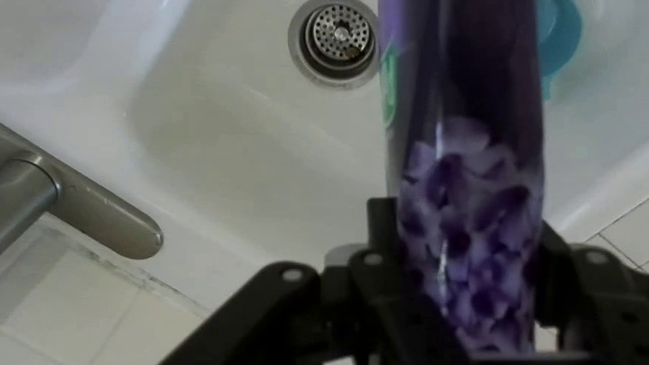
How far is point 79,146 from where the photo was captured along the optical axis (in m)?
0.524

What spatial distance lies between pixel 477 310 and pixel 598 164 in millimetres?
395

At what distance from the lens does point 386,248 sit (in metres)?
0.134

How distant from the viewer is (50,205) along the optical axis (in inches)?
21.05

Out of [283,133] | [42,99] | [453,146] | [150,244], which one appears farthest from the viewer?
[283,133]

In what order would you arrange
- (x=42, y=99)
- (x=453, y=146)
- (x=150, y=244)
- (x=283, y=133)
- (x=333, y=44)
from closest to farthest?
(x=453, y=146) < (x=42, y=99) < (x=150, y=244) < (x=333, y=44) < (x=283, y=133)

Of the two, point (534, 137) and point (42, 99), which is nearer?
point (534, 137)

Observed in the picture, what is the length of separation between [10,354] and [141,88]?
261mm

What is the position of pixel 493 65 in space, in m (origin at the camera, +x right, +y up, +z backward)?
(0.038, 0.026, -0.120)

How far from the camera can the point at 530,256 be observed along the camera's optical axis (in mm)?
130

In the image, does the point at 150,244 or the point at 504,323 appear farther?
the point at 150,244

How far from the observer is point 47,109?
0.514 m

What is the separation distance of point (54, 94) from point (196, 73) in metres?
0.165

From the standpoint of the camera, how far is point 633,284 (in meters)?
0.117

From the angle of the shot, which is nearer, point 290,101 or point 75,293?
point 75,293

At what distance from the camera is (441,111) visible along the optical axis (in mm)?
121

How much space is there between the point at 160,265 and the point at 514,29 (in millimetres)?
515

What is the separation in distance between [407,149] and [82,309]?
516 millimetres

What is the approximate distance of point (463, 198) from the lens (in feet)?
0.401

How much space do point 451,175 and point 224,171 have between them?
0.510 metres

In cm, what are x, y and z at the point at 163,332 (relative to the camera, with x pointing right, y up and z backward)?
(-16.8, -15.8, -58.7)

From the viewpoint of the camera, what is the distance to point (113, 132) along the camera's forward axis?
0.525 metres

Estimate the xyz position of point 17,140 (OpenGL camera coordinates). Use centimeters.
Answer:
(-28.4, 4.0, -52.0)
